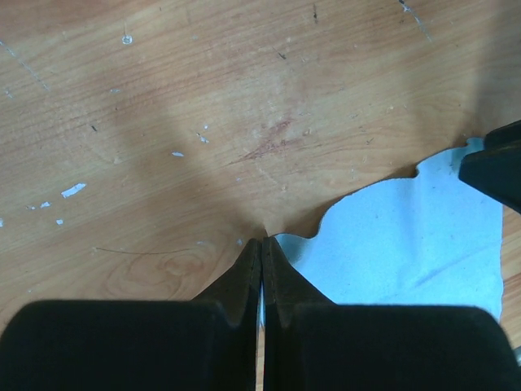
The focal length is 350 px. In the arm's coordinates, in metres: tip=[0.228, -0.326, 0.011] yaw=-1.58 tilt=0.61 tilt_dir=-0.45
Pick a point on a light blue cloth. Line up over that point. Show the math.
Light blue cloth: at (404, 248)
Where the gripper would land: (261, 239)
Offset right in the image ≈ 0.075 m
Offset up in the image ≈ -0.014 m
Image right, in the arm's axes = (cos(yaw), sin(yaw)) = (cos(-1.58), sin(-1.58)) = (-0.009, -1.000)
Image up, in the arm's axes = (-sin(yaw), cos(yaw)) = (1.000, -0.009)
Move = offset right · image right + offset up · image up = 0.075 · (-0.009, -1.000) + (-0.014) · (1.000, -0.009) = (-0.015, -0.075) m
New position = tip + move = (0.228, -0.326) + (-0.015, -0.075) = (0.213, -0.401) m
Distance to move = √((-0.015)² + (-0.075)²) = 0.076 m
Lined up before the move (within 0.02 m)? 0.076 ≥ 0.02, so no
